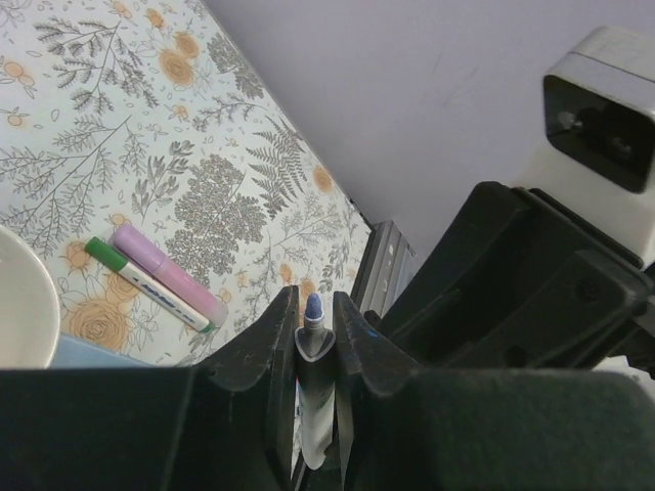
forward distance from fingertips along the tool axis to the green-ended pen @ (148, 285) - 10 cm
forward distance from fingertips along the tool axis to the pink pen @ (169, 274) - 11 cm
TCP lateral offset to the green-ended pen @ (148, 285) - Left by 14 cm
